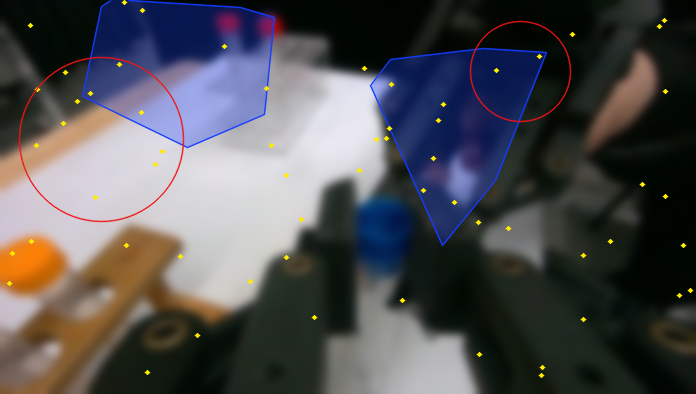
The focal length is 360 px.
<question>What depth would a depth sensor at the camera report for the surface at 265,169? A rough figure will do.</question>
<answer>375 mm</answer>
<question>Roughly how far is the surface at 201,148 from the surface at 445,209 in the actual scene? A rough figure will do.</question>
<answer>379 mm</answer>
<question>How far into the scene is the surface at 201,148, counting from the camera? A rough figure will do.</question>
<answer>405 mm</answer>
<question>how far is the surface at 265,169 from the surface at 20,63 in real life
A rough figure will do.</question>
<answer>1606 mm</answer>
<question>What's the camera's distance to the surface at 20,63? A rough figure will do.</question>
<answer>1362 mm</answer>
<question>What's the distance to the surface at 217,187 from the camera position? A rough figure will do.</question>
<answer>354 mm</answer>
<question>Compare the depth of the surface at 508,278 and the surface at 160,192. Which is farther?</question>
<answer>the surface at 160,192</answer>
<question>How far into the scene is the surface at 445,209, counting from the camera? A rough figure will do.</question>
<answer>83 mm</answer>
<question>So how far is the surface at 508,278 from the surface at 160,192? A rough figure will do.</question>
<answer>357 mm</answer>
